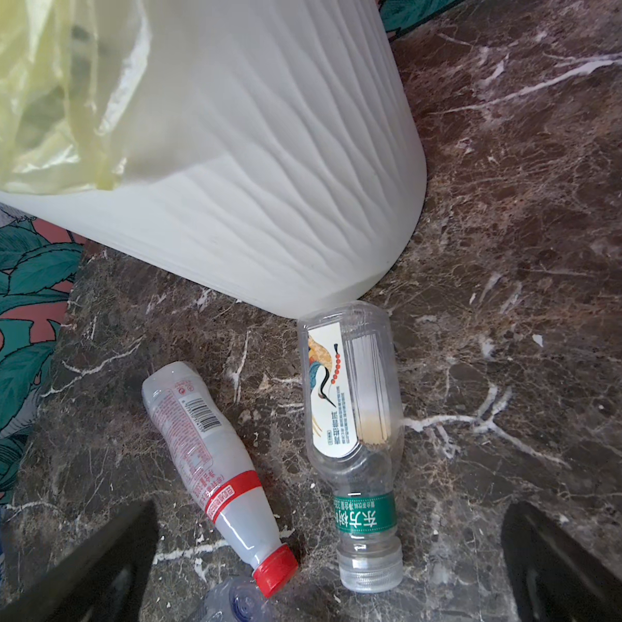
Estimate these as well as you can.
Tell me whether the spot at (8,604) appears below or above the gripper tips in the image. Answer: below
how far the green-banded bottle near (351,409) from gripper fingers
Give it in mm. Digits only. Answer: 119
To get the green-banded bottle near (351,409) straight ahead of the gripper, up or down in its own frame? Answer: down
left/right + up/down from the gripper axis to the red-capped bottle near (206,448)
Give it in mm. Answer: left: 100; down: 126
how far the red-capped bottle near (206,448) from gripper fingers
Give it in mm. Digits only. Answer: 217
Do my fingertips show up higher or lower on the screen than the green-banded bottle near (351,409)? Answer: lower
